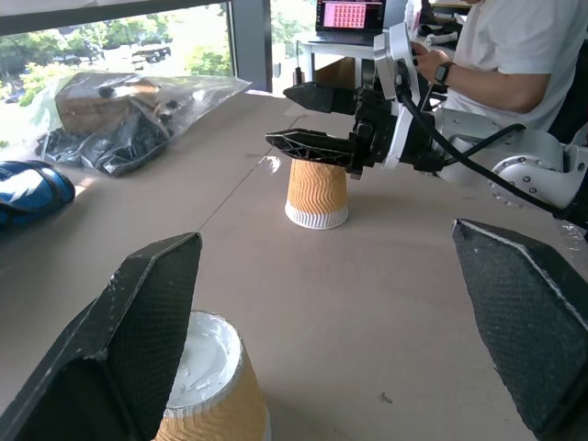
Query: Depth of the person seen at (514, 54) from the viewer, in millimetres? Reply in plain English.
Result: The range from the camera to the person seen at (514, 54) is 887 mm.
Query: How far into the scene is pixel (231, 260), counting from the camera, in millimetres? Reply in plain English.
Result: The distance between the lens and pixel (231, 260) is 358 mm.
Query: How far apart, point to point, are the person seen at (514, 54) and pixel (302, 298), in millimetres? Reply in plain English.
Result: Measured point to point, the person seen at (514, 54) and pixel (302, 298) are 913 mm apart.
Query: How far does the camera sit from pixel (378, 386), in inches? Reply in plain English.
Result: Along the camera's viewing axis, pixel (378, 386) is 9.8 in out.
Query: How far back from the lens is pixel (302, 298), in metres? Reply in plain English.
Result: The depth of pixel (302, 298) is 0.317 m.
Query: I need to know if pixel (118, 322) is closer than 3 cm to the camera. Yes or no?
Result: no
